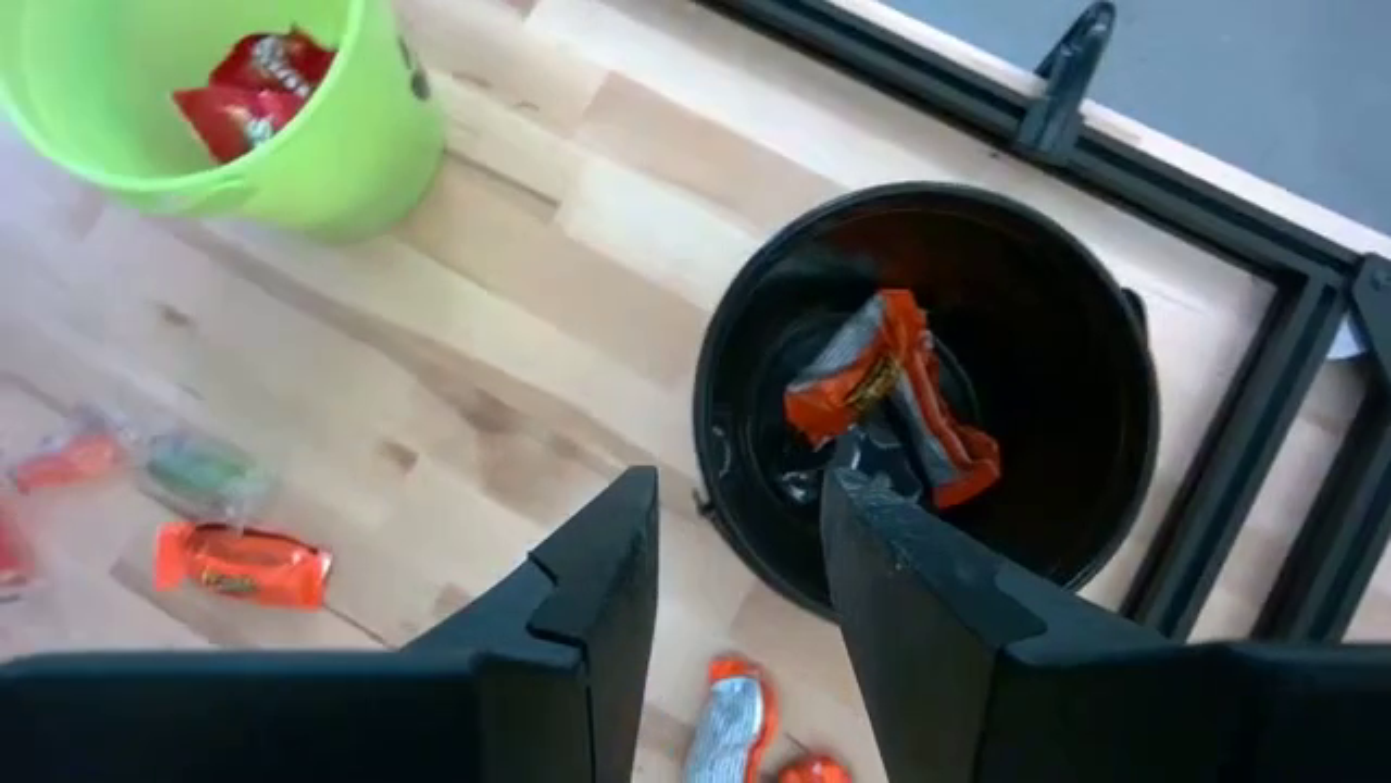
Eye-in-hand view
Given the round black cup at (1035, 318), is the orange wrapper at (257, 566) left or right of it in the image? Left
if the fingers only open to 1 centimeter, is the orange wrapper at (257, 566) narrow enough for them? No
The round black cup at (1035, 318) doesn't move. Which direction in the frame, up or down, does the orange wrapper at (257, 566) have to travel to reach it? Up
